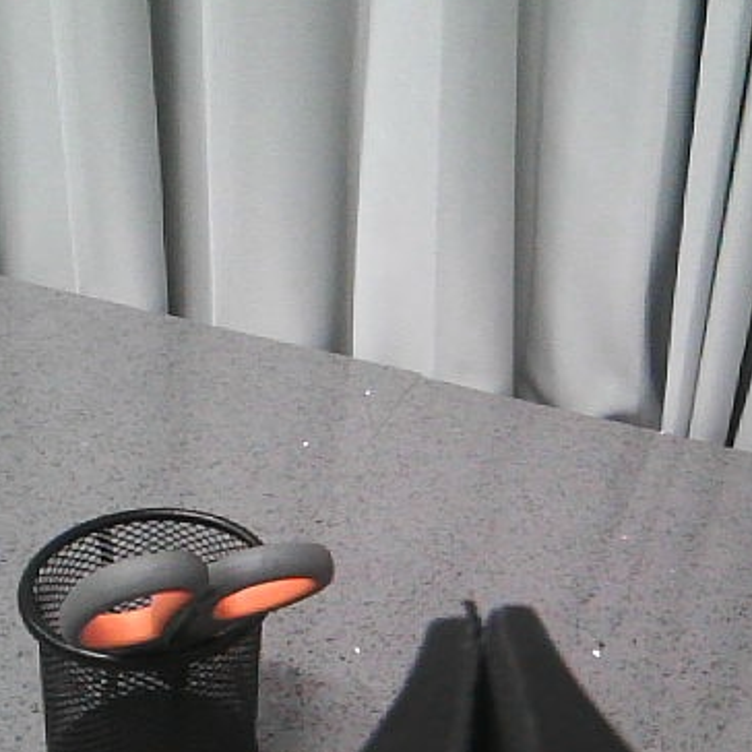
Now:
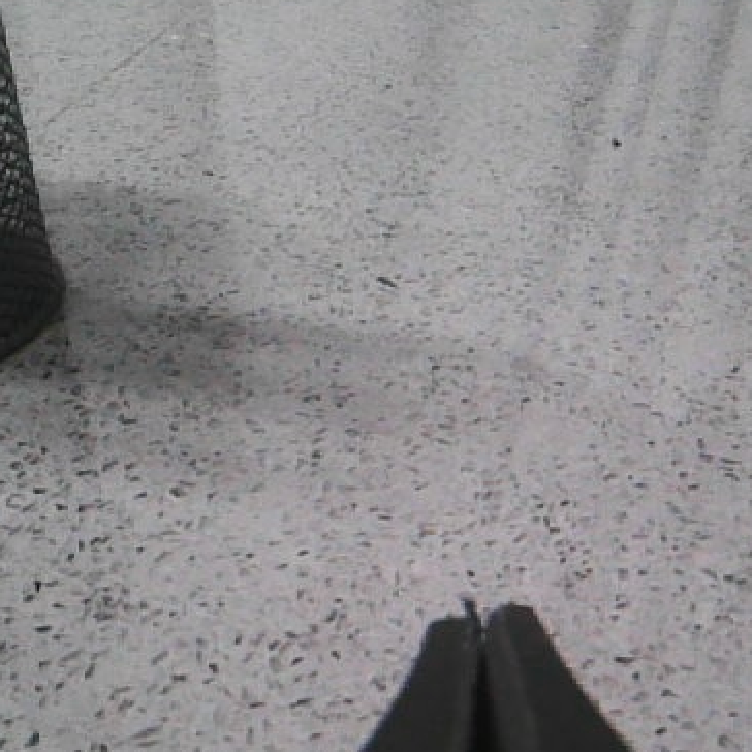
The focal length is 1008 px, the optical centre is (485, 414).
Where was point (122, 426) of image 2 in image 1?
out of view
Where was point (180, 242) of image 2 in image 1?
[323, 723]
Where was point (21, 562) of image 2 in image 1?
out of view
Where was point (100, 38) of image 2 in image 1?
[278, 513]
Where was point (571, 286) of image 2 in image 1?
out of view
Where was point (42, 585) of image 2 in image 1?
out of view
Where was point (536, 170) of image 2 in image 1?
hidden
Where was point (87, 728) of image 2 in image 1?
out of view
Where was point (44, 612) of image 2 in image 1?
out of view
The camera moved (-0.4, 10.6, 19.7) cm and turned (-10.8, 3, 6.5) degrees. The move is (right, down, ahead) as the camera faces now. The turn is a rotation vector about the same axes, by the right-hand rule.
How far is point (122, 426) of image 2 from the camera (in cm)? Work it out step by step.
Same point in image 1: out of view, so can't triangulate
Estimated depth ≈ 20.7 cm
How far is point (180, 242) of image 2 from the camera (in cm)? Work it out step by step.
Same point in image 1: (323, 723)
Lens distortion: small
With the camera's turn undone = (323, 723) rotated by (10.8, -3, -6.5) degrees = (300, 545)
Disparity in y = 545 - 242 = 303 px
Pixels from centre = 545 - 414 = 131 px
Depth = (focal length × move down - pixels from centre × move ahead) / disparity = (1008 × 10.6 - 131 × 19.7) / 303 = (10684.8 - 2580.7) / 303 = 8104.1 / 303 = 26.7 cm
